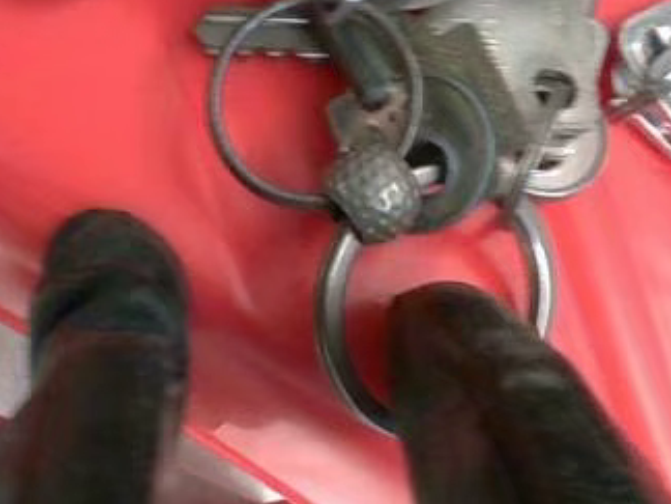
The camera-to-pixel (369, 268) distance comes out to 102mm.
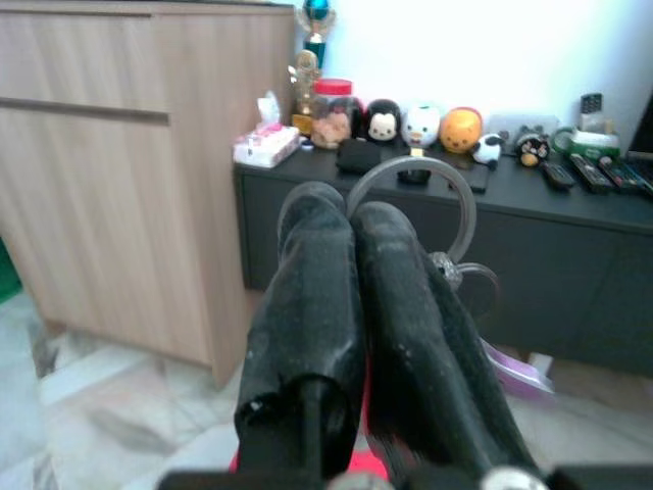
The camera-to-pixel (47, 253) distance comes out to 1024mm.
